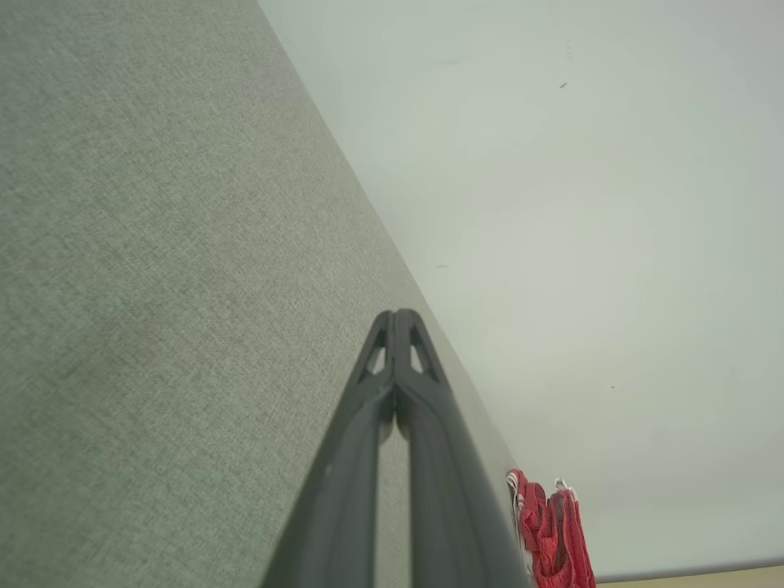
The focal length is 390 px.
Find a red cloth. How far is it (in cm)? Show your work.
Pixel: (550, 521)
Edge pixels: (521, 536), (580, 523)
Apparent span = √((580 − 521)² + (536 − 523)²) = 60 px
Real span ≈ 8.0 cm
Distance = focal length × real span / apparent span = 390 × 8.0 / 60 = 52.0 cm
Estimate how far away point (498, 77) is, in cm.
49.6
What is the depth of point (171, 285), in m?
0.18
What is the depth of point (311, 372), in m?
0.25
